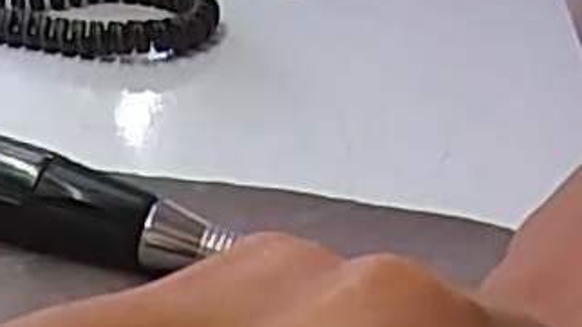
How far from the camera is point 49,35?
425 millimetres

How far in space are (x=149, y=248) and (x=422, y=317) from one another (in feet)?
0.576

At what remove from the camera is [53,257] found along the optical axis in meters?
0.308

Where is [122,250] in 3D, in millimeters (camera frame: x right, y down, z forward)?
(-46, 24, 300)

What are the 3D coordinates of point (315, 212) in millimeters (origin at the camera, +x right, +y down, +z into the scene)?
(7, 15, 338)

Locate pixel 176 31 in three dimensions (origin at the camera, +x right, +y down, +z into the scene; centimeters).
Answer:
(-4.6, -5.2, 43.1)

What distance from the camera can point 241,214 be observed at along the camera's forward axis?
333 millimetres

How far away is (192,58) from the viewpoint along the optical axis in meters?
0.435

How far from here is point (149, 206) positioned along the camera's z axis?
29.8cm

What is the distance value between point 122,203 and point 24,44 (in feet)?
0.500

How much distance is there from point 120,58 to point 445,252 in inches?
6.33

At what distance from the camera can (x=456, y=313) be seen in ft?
0.444

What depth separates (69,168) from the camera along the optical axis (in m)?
0.300

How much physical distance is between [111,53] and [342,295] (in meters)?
0.305

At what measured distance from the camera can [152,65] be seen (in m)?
0.427

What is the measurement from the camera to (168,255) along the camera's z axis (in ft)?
0.977
